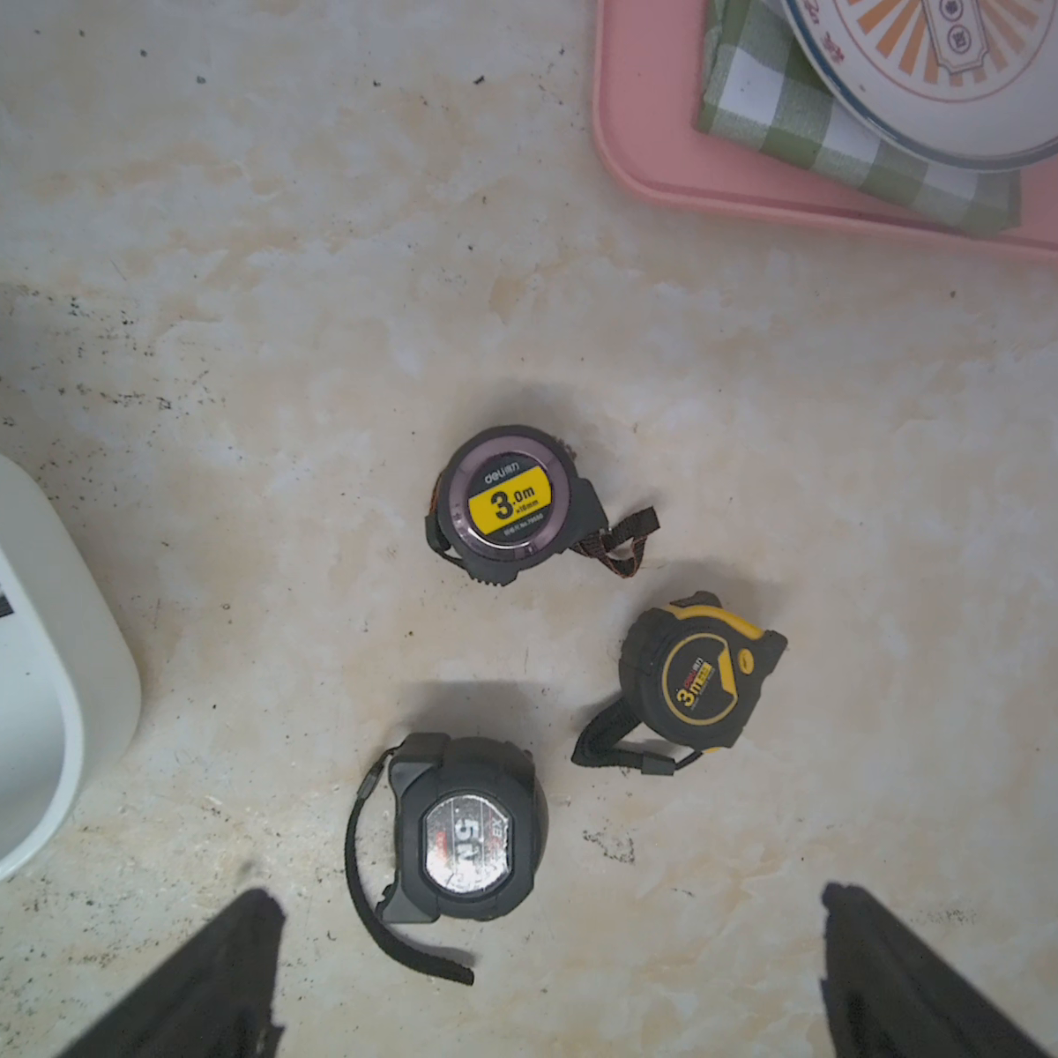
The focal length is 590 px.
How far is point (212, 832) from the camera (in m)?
0.267
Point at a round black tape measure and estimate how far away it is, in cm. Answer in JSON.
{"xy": [465, 787], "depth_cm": 24.2}
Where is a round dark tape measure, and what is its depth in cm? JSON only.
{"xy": [512, 509], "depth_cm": 24.2}
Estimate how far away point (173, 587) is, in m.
0.258
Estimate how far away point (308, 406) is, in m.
0.262
